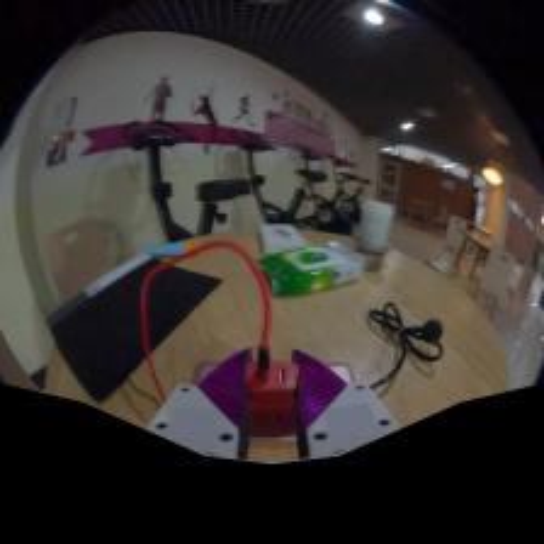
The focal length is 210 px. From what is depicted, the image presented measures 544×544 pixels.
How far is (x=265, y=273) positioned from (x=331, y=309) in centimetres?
14.4

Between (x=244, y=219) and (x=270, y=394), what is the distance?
2.621 m

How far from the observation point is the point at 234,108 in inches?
71.83

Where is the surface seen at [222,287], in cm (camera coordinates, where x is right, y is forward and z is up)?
(-9.2, 38.3, -3.0)

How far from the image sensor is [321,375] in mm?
120

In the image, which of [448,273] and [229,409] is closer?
[229,409]

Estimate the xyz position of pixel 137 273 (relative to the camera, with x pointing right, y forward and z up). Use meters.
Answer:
(-0.285, 0.383, -0.004)

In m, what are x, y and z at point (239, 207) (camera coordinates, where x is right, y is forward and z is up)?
(-0.403, 2.491, 0.775)

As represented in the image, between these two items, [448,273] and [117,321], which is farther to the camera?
[448,273]

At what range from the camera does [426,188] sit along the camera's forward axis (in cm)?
523.2

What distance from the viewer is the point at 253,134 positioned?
7.268ft

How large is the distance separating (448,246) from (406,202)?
4672 mm

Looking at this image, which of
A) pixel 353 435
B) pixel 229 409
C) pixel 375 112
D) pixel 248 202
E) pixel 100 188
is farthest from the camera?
pixel 375 112

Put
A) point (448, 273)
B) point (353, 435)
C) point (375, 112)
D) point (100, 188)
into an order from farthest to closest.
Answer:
point (375, 112) → point (448, 273) → point (100, 188) → point (353, 435)

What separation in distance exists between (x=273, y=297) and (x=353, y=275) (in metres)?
0.174

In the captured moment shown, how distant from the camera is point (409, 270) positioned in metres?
0.483

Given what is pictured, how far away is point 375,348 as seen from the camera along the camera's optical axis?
0.837ft

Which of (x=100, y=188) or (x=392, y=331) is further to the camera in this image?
(x=100, y=188)

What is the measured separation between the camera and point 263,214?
208.7 centimetres

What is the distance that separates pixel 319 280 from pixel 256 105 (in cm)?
267.3

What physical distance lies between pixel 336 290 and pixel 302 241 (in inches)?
7.84

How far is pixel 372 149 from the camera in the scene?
222.83 inches

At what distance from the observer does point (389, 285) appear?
16.22 inches
